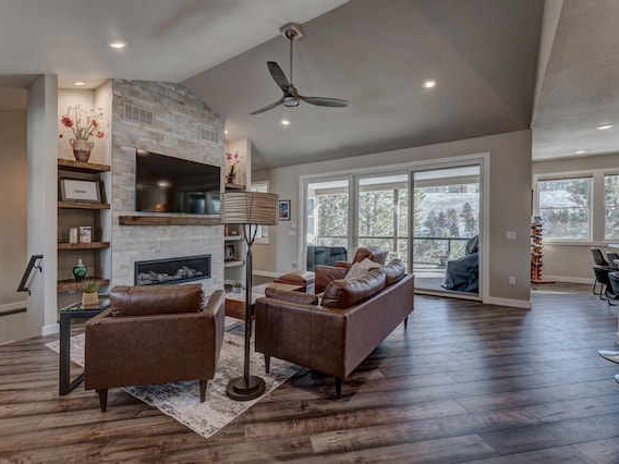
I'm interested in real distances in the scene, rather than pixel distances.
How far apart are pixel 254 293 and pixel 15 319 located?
406 cm

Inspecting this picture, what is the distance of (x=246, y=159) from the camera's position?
253 inches

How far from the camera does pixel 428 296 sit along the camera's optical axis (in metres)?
5.69

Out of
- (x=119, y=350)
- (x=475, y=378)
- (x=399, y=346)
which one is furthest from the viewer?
(x=399, y=346)

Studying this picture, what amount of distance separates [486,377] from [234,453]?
2149 millimetres

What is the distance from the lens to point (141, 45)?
3345 millimetres

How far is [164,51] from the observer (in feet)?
11.9

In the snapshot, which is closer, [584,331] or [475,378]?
[475,378]

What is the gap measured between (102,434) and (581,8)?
4.11 meters

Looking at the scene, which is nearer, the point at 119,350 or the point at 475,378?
the point at 119,350

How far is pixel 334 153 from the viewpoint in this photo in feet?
21.6

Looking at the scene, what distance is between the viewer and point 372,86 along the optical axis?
448 centimetres

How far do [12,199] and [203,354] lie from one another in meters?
4.99

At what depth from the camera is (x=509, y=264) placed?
198 inches

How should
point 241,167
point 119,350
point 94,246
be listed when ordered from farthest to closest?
point 241,167
point 94,246
point 119,350

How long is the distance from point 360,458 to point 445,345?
203cm

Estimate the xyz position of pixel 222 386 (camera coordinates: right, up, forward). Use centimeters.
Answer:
(-69, -121, 245)

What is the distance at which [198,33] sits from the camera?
335 cm

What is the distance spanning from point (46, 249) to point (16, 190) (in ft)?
7.31

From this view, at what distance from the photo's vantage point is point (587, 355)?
3168 mm

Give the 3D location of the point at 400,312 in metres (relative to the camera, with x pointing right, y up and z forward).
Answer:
(0.98, -0.87, 3.43)

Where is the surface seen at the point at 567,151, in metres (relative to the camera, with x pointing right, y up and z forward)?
(5.15, 1.61, 6.45)

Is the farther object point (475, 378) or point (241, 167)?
point (241, 167)
